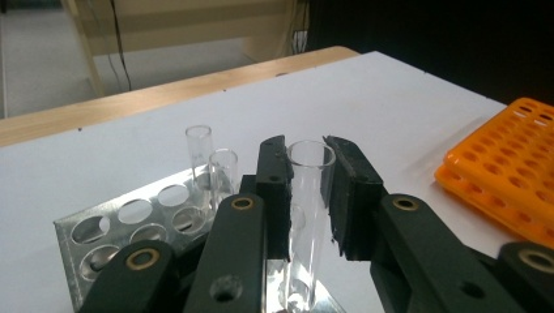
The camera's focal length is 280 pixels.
Operator: I want to know how far pixel 101,111 is from the camera. Use inches. Answer in JSON.
Robot: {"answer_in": 15.8}
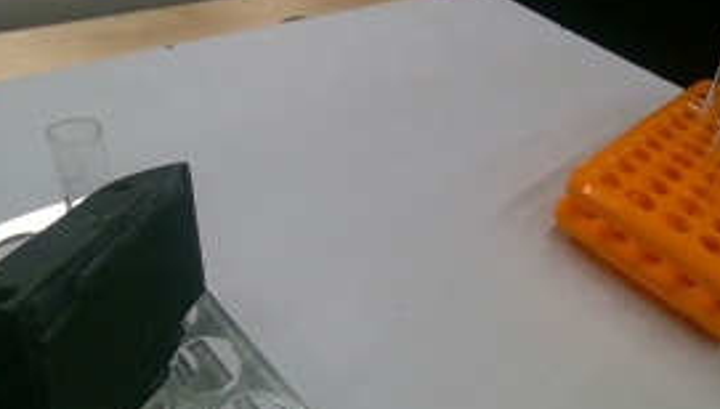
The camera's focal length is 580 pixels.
Operator: I want to know how far the orange rack at 673,240 is from the camera. Use inches. Answer in JSON.
Robot: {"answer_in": 11.2}
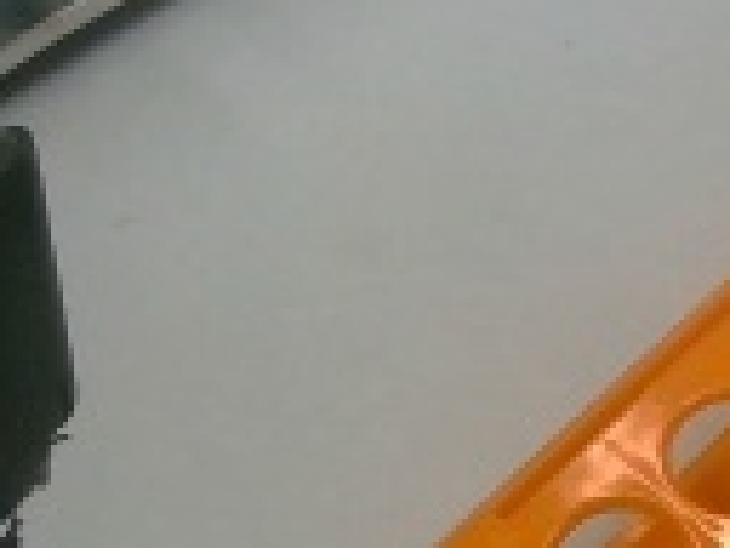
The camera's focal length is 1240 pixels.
Operator: I want to know how far pixel 282,214 is from the camera. Use inches. Answer in JSON.
Robot: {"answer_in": 11.3}
